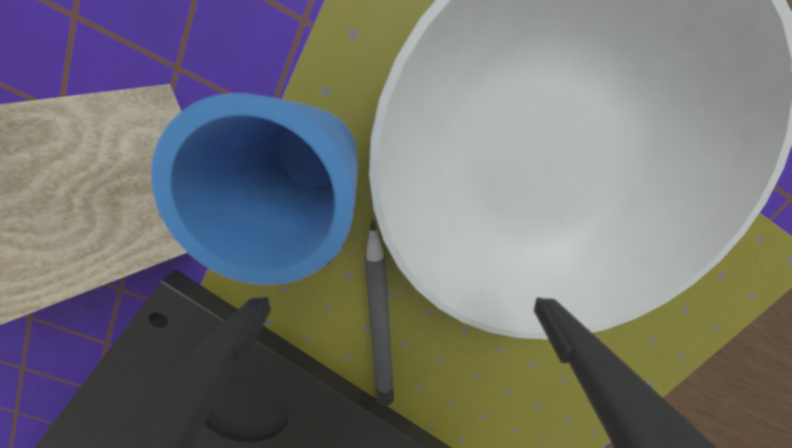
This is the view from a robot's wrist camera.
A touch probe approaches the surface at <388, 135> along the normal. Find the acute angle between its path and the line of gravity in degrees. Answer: 64
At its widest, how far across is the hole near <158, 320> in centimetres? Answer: 0.9
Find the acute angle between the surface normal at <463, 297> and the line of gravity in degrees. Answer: 60
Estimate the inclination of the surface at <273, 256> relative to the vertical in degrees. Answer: 3
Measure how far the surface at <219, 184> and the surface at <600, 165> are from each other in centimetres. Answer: 15.6
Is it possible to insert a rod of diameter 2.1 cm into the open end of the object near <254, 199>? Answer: Yep.
